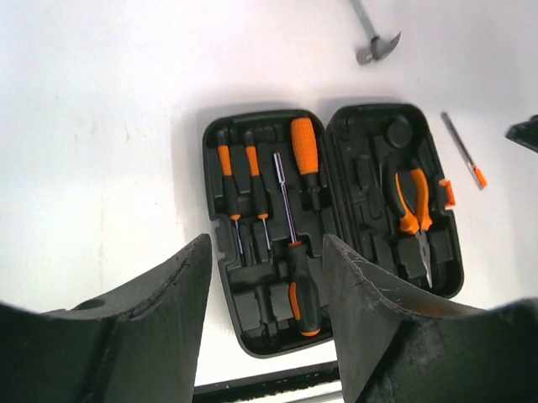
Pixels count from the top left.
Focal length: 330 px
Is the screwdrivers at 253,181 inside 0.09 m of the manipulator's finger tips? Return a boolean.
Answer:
False
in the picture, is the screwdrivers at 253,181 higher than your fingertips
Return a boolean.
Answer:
True
